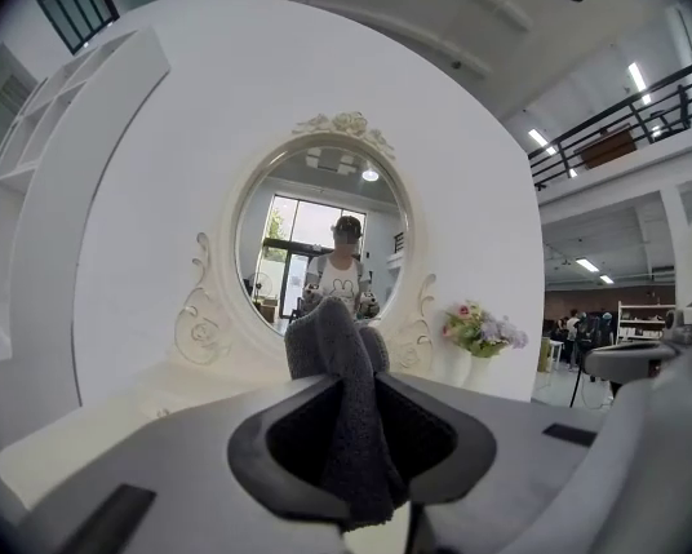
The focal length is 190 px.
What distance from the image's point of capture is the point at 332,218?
0.517 metres

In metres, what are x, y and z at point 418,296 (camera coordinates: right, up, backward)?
(0.196, -0.053, -0.501)

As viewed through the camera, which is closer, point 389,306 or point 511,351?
point 389,306

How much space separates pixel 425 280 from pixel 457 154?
53.5 cm

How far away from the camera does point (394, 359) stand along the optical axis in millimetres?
472

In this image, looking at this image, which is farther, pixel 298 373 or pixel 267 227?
pixel 267 227

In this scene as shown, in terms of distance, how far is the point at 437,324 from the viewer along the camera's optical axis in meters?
0.519

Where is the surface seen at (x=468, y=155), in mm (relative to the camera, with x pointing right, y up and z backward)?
(484, 490, -621)

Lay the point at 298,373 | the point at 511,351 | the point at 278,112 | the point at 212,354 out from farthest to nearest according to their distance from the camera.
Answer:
the point at 511,351 → the point at 278,112 → the point at 212,354 → the point at 298,373

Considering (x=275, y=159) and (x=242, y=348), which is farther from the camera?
(x=275, y=159)

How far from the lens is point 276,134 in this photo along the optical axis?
1.500ft

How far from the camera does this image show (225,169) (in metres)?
0.430

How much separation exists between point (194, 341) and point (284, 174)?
1.586ft

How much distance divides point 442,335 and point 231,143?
2.685 feet

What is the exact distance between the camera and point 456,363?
1.759 feet

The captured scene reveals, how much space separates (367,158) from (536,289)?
931 mm

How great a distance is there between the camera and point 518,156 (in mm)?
757

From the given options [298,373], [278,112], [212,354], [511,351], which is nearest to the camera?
[298,373]

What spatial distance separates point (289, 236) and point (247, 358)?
31.5cm

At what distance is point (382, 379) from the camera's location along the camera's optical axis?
3.79 inches

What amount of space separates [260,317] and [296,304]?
9.3 centimetres

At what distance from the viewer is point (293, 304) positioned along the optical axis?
1.546 feet

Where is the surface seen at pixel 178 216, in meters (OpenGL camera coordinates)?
(-0.431, 0.155, -0.404)
